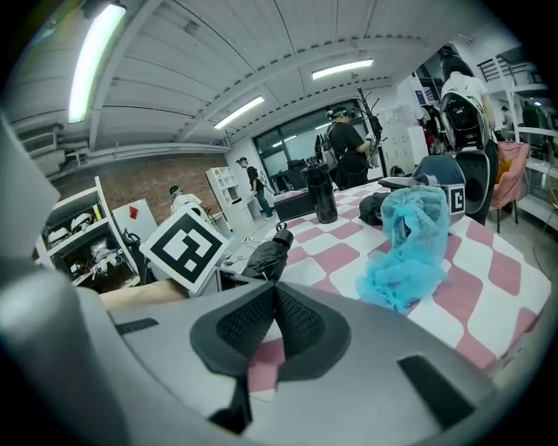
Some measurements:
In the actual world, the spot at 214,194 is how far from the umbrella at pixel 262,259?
3.92 metres.
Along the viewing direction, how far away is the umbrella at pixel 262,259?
0.21 metres.
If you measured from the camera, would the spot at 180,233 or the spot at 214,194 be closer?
The spot at 180,233.
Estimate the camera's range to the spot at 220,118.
2.62 metres.
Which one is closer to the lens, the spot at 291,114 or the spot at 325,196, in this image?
The spot at 325,196.
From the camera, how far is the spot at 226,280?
0.14 metres.
